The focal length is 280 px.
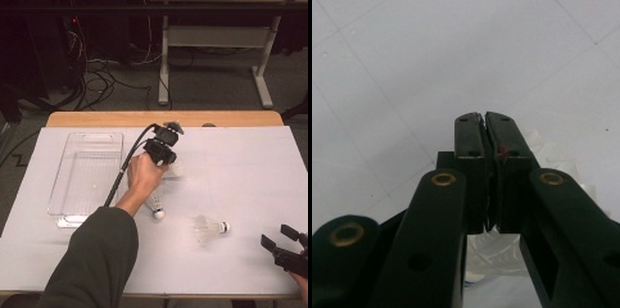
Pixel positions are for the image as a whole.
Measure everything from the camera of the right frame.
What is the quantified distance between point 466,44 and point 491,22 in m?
0.021

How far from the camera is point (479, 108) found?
0.159 metres

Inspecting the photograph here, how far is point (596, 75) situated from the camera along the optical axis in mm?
162

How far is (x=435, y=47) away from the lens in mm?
167

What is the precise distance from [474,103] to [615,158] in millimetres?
84

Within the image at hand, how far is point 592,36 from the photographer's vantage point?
167 mm

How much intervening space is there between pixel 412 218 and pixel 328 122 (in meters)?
0.122

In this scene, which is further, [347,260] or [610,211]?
[610,211]

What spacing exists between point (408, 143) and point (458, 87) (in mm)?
43

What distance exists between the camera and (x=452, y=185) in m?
0.075

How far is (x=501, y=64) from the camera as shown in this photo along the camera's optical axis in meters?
0.164

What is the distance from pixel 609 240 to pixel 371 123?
0.136 m

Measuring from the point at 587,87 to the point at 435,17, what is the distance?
0.101 meters

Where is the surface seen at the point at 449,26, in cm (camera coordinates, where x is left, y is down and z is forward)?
(1.0, -7.9, 17.0)

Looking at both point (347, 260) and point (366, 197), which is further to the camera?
point (366, 197)

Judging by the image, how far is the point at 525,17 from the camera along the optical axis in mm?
170

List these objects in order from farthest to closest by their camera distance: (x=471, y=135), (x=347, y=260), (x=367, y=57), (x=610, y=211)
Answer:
(x=367, y=57)
(x=610, y=211)
(x=471, y=135)
(x=347, y=260)

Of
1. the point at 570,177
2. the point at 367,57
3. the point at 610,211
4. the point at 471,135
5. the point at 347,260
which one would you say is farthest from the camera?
the point at 367,57

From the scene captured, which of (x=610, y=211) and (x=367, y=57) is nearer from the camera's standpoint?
(x=610, y=211)

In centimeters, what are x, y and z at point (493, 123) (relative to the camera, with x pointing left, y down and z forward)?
(-1.1, -1.2, 10.7)

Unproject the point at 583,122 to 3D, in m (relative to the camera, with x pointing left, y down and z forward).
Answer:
(-0.066, -0.018, 0.156)

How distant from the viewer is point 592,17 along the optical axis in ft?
0.557

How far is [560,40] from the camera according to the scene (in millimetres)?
167
